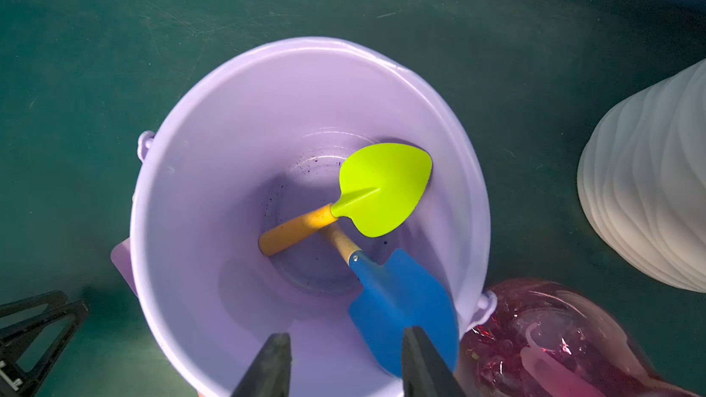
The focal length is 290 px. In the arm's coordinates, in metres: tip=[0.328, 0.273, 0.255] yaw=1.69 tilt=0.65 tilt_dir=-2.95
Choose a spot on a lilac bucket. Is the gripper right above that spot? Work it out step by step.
Lilac bucket: pixel (171, 196)
Where the gripper would land: (346, 278)
Gap right in the picture ≈ -0.112 m
Gap up in the picture ≈ 0.062 m
Picture right, in the arm's axes = (cos(yaw), sin(yaw)) = (cos(1.69), sin(1.69)) = (-0.119, 0.993)
Picture up, in the arm's axes = (-sin(yaw), cos(yaw)) = (-0.993, -0.119)
Move = gap right · picture right + gap up · picture up = -0.112 · (-0.119, 0.993) + 0.062 · (-0.993, -0.119) = (-0.048, -0.119) m
Goal = tip + move = (0.328, 0.273) + (-0.048, -0.119) = (0.280, 0.154) m
Length of the move = √((-0.048)² + (-0.119)²) = 0.128 m
Lined up (within 0.02 m)? 0.128 ≥ 0.02, so no
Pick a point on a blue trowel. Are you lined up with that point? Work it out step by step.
Blue trowel: pixel (401, 297)
Where the gripper would land: (346, 278)
Gap right in the picture ≈ 0.036 m
Gap up in the picture ≈ 0.004 m
Picture right, in the arm's axes = (cos(yaw), sin(yaw)) = (cos(1.69), sin(1.69)) = (-0.119, 0.993)
Picture up, in the arm's axes = (-sin(yaw), cos(yaw)) = (-0.993, -0.119)
Move = gap right · picture right + gap up · picture up = 0.036 · (-0.119, 0.993) + 0.004 · (-0.993, -0.119) = (-0.008, 0.035) m
Goal = tip + move = (0.328, 0.273) + (-0.008, 0.035) = (0.320, 0.308) m
Length of the move = √((-0.008)² + 0.035²) = 0.036 m
Lined up (within 0.02 m)? 0.036 ≥ 0.02, so no
